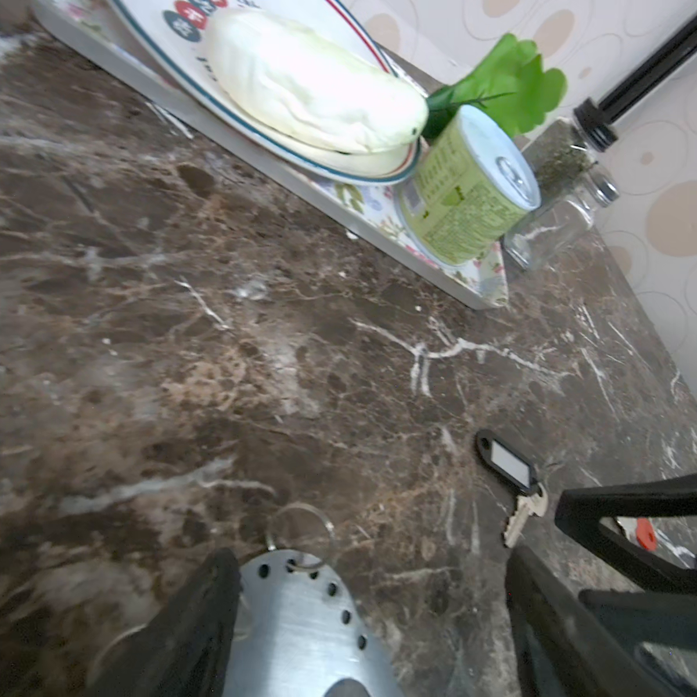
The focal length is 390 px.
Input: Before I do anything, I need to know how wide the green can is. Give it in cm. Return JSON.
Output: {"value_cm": 9.0}
